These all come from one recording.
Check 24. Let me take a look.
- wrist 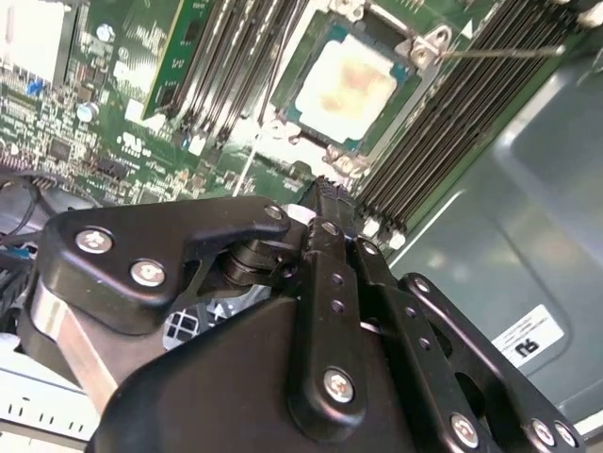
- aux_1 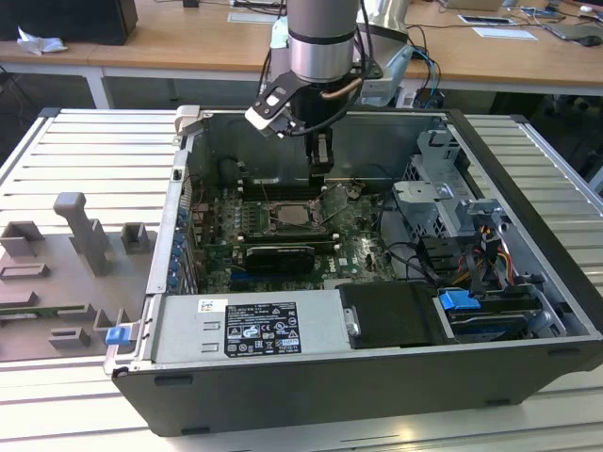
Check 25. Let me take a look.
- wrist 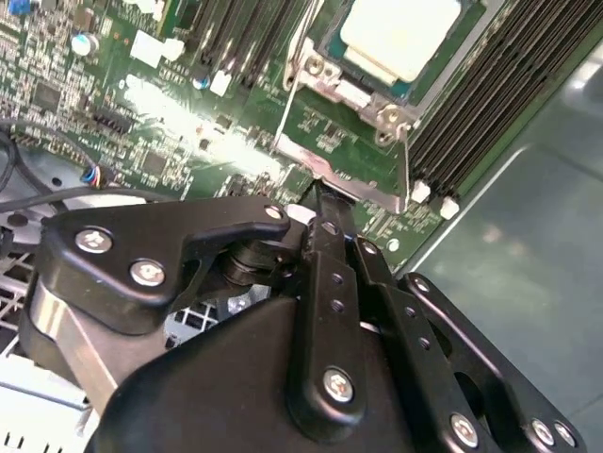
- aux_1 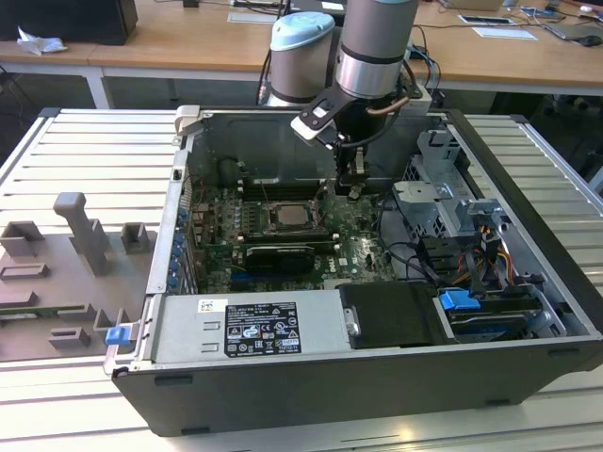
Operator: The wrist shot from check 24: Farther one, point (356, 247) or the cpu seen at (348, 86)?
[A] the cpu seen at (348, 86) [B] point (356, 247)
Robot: [A]
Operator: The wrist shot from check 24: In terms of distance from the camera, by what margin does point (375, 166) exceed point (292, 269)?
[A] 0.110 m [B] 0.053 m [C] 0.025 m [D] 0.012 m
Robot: [A]
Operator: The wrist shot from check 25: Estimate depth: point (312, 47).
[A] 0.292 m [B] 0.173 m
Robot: [B]
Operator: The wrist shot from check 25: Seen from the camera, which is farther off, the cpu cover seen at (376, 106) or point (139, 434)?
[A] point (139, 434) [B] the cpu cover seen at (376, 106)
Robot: [B]
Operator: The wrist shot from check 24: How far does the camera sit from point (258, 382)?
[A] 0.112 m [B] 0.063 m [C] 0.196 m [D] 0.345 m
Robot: [B]
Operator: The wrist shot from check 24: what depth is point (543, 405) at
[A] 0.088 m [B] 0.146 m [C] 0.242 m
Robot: [A]
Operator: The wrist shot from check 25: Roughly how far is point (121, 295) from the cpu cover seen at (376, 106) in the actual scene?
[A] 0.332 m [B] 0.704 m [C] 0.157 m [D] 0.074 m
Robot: [C]
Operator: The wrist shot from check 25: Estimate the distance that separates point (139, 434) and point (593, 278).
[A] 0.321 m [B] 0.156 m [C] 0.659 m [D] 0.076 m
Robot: [B]
